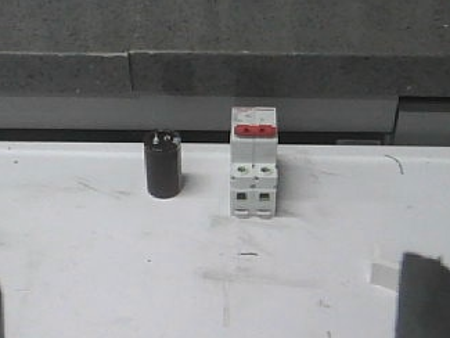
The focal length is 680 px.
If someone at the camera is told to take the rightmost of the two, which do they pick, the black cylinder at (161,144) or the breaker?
The breaker
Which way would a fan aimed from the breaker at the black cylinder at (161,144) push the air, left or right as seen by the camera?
Left
